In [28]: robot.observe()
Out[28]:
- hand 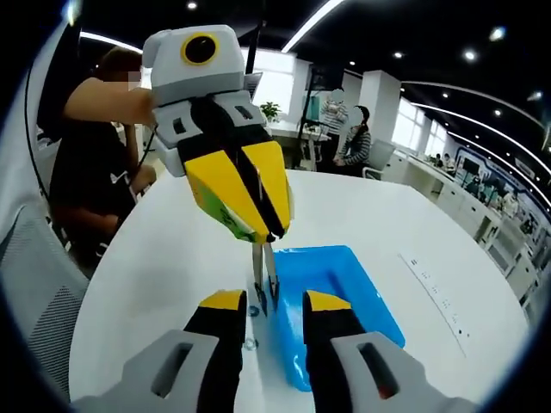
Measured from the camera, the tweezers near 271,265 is 11 cm away.
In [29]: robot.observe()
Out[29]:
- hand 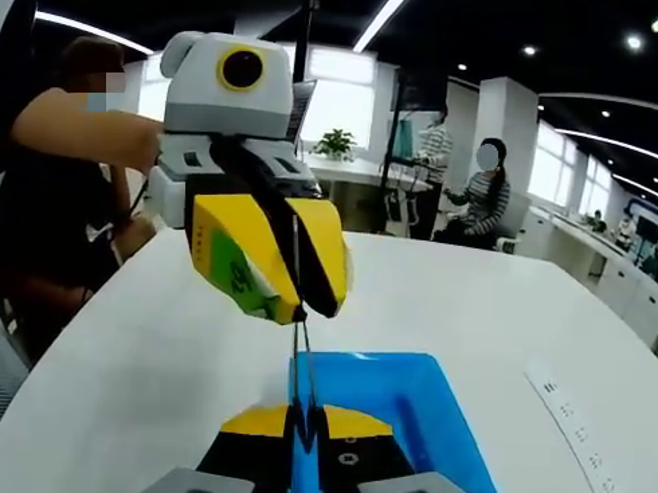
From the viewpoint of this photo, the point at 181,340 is 26 cm away.
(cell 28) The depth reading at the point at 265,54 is 298 cm.
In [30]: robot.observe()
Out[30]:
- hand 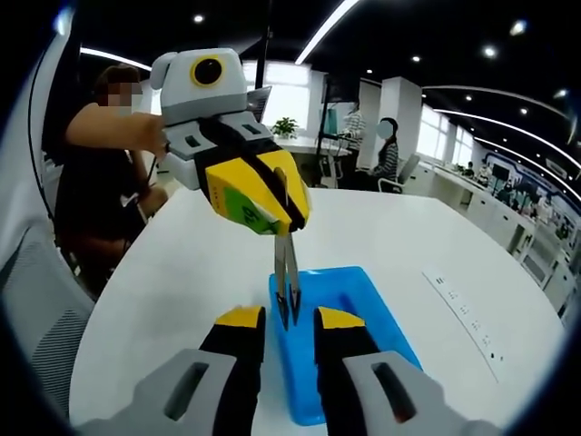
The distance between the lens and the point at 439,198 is 230 cm.
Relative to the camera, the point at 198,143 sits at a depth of 11 cm.
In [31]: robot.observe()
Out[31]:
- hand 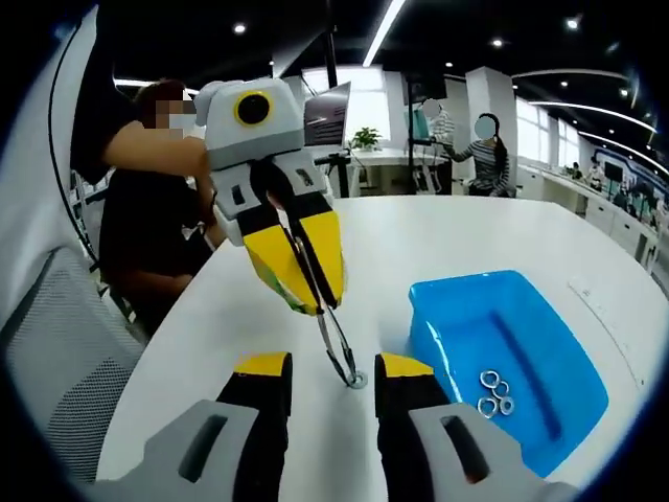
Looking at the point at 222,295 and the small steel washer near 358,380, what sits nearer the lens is the small steel washer near 358,380.
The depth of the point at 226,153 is 14 cm.
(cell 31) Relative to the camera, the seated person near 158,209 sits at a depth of 52 cm.
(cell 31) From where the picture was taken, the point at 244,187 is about 13 cm away.
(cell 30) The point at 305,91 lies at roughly 351 cm from the camera.
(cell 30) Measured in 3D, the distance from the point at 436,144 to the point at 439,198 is 301 cm.
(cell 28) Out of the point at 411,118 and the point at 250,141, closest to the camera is the point at 250,141.
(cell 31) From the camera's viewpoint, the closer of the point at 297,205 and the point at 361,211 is the point at 297,205.
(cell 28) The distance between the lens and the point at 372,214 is 46 cm.
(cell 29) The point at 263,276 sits 7 cm from the camera.
